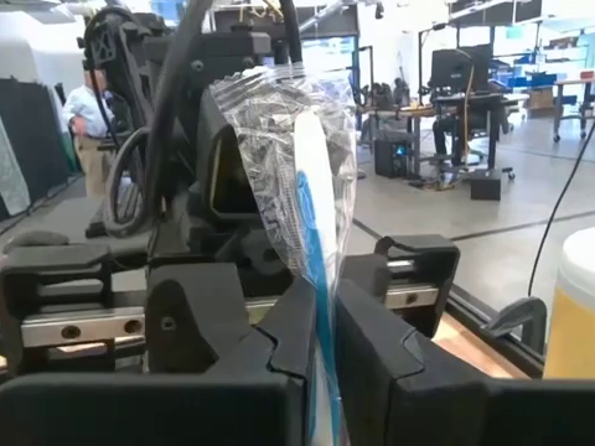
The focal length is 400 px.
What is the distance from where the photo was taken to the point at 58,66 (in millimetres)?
4885

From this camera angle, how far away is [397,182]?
4.849 m

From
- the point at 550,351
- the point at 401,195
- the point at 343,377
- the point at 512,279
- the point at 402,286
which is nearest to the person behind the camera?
the point at 343,377

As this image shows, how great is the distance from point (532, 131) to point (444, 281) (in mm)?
6251

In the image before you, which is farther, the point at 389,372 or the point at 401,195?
the point at 401,195

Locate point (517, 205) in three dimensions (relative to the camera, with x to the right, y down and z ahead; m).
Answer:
(2.013, -0.164, 3.684)

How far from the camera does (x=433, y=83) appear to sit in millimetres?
4396

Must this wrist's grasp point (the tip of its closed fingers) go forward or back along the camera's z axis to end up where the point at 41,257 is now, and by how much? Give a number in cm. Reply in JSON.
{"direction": "forward", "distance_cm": 3.5}

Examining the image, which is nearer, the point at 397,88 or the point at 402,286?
the point at 402,286

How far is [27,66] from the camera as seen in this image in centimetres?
478.0

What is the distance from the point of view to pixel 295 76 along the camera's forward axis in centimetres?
10.7

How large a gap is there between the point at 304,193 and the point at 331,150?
0.043 feet

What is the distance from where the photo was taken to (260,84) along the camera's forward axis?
0.351ft

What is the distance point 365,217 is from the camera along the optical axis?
3.742 metres

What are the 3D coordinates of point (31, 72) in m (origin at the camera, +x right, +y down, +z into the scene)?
(-3.278, -1.857, 4.845)

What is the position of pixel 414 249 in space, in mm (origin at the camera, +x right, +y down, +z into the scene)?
(54, 12, 185)

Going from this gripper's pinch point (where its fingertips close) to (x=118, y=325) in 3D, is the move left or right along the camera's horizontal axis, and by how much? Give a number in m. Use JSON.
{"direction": "left", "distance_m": 0.074}

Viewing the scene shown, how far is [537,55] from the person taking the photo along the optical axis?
5.068 meters

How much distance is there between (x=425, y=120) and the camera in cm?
500.3

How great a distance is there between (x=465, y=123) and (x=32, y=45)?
5182mm

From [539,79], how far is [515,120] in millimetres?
603

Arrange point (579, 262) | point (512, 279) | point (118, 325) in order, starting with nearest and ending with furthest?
point (118, 325) < point (579, 262) < point (512, 279)

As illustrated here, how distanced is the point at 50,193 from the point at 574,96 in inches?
269.11

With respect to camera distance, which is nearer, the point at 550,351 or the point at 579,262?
the point at 579,262

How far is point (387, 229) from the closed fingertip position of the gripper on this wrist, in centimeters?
334.3

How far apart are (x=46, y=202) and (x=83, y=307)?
5.421m

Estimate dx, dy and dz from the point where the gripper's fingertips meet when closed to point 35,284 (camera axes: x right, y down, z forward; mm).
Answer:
(-102, 3, 31)
